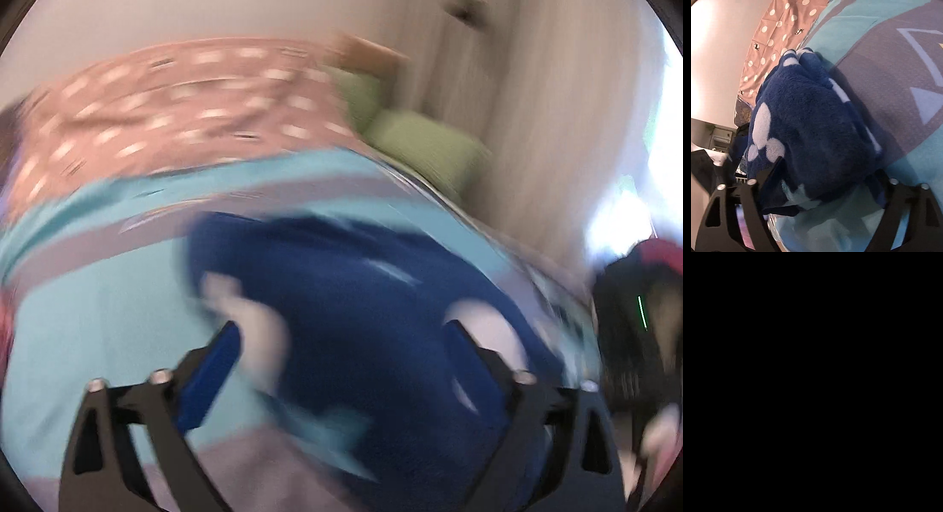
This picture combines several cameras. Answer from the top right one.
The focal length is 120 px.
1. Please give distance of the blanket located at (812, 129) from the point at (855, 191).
Approximately 7.6 cm.
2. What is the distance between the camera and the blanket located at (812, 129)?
Approximately 9.8 cm.
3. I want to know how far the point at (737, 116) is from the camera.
Approximately 144.2 cm.
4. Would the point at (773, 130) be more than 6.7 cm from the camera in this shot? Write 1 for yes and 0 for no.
1
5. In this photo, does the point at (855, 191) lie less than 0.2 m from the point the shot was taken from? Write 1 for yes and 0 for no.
1
